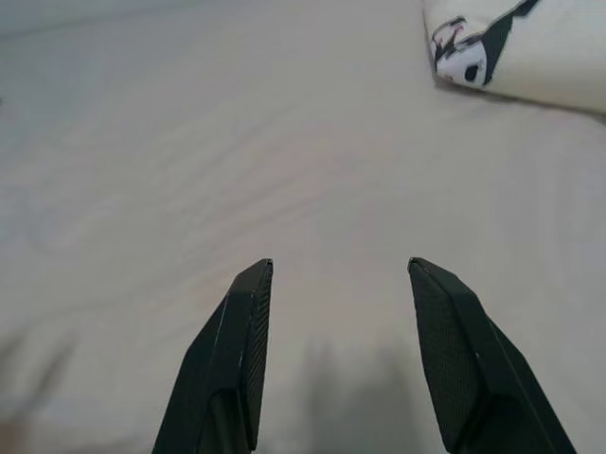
Q1. Is the surface at (268, 280) more distant from the camera than 0.068 m?
A1. yes

Q2. Estimate how far from the lens the surface at (53, 326) is. [metres]
A2. It's about 0.349 m away.

Q3. Estimate how far the surface at (53, 326) lies from the surface at (171, 220) in the physical scene. [metres]
A3. roughly 0.143 m

Q4. Need depth of the surface at (182, 223) from the camera. [metres]
A4. That's 0.398 m.

Q5. Which is closer to where the photo was taken from, the surface at (480, 354) or the surface at (171, 220)?
A5. The surface at (480, 354) is in front.

